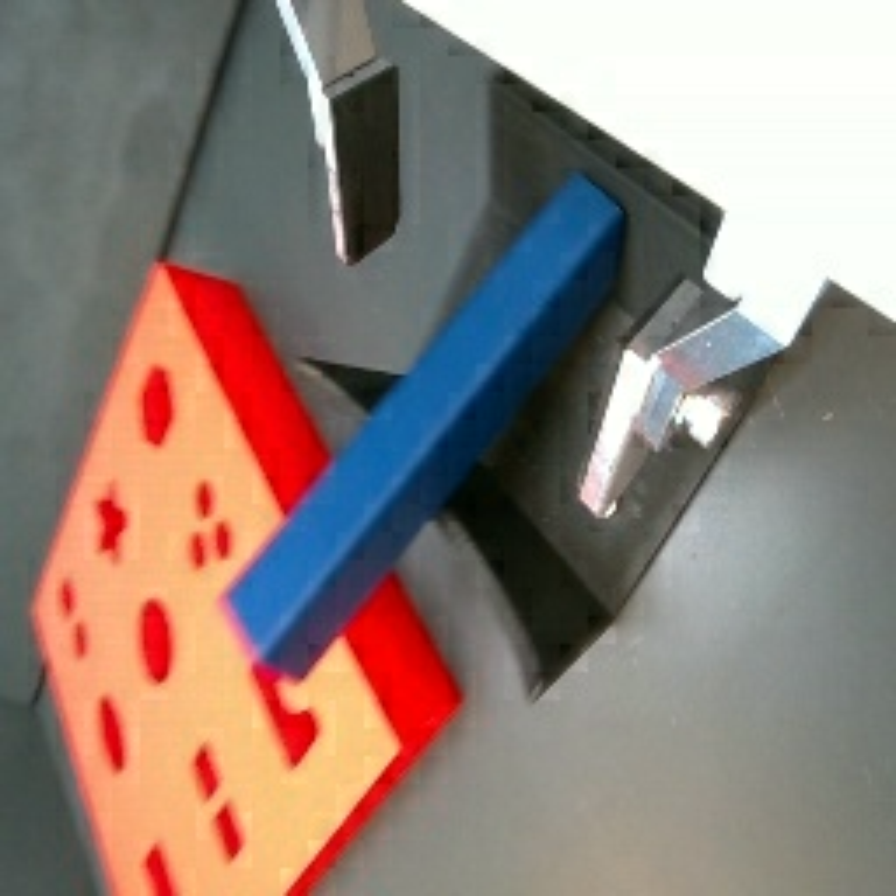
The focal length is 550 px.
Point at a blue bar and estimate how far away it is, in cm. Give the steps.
Location: (463, 390)
Edge pixels: (389, 392), (474, 460)
Size in pixels = sqrt((474 - 389)**2 + (460 - 392)**2) = 109 px
Real size ~ 3.3 cm
Depth = focal length * real size / size in pixels = 550 * 3.3 / 109 = 16.7 cm
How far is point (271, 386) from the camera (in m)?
0.295
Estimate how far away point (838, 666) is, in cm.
17.3
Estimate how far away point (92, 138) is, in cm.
33.7
